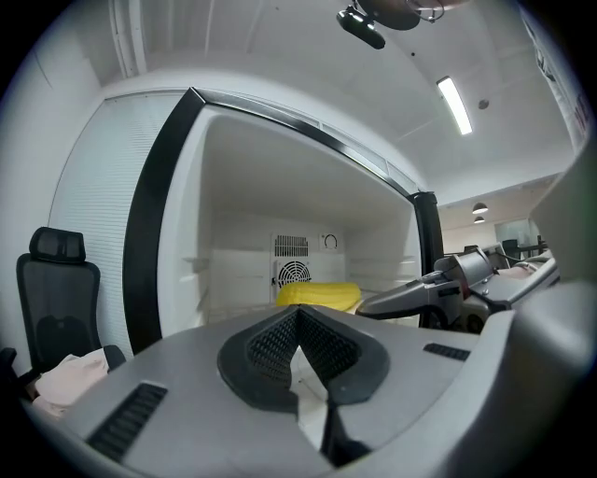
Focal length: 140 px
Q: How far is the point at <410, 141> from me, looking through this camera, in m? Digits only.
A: 1.848
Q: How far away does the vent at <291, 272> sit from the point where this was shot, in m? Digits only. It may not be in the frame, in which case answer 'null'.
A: 0.306
